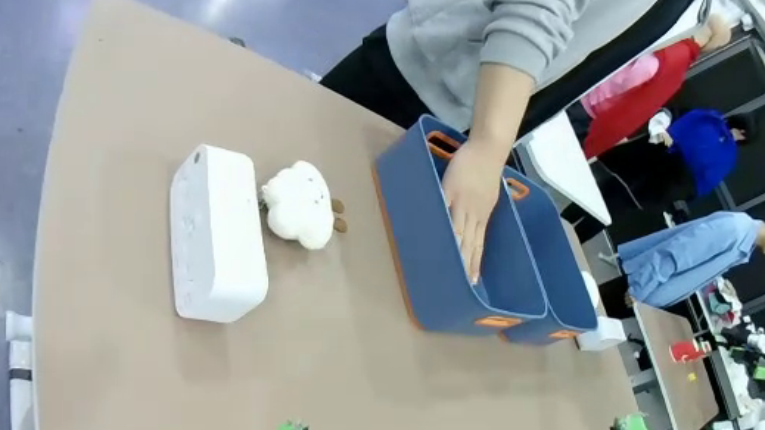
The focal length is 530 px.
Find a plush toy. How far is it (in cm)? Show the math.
Pixel: (295, 195)
Edges: (276, 175), (326, 243)
Span in pixels = √((326 - 276)² + (243 - 175)²) = 84 px
True span ≈ 8.4 cm
Distance from the camera = focal length × true span / span in pixels = 530 × 8.4 / 84 = 53.0 cm
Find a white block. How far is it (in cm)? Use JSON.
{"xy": [220, 268], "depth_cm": 34.9}
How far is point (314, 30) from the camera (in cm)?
227.0
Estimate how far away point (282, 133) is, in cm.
56.8
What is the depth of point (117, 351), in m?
0.33
